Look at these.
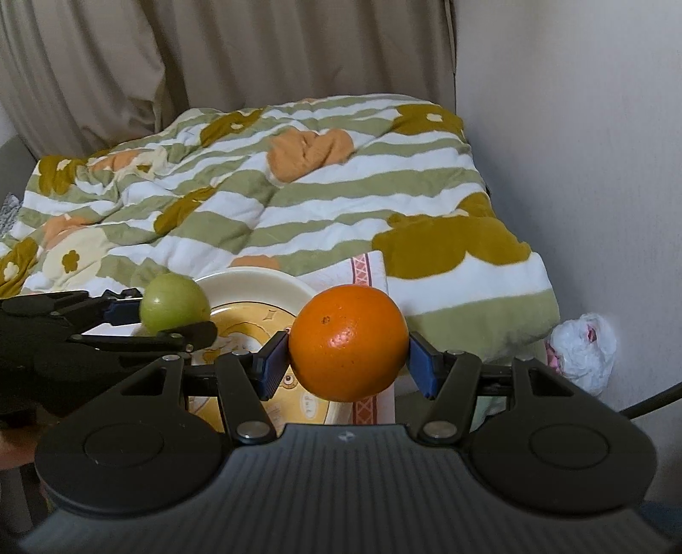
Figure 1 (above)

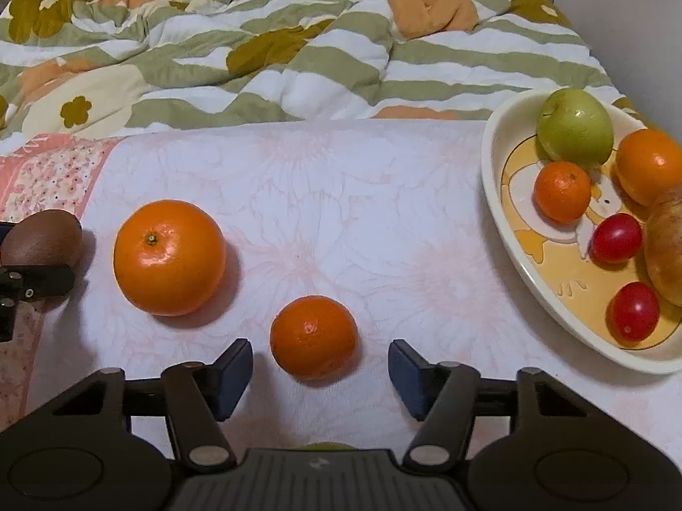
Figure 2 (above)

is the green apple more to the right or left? Right.
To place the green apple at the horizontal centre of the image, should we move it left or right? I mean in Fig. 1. Right.
